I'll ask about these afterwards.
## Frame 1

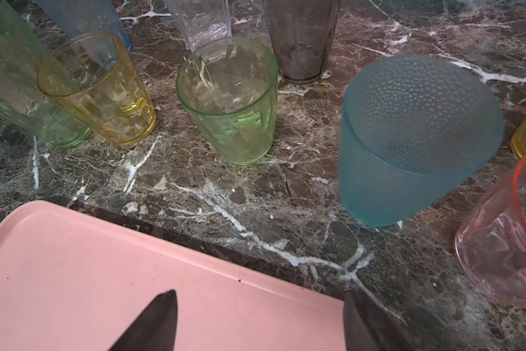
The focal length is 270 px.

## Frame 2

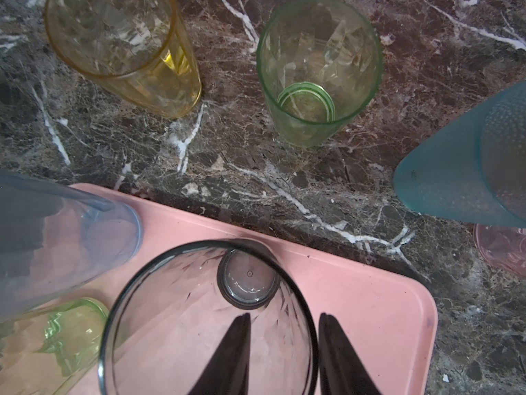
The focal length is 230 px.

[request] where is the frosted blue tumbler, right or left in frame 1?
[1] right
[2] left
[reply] 1
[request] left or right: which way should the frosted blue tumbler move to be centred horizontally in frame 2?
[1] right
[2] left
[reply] 2
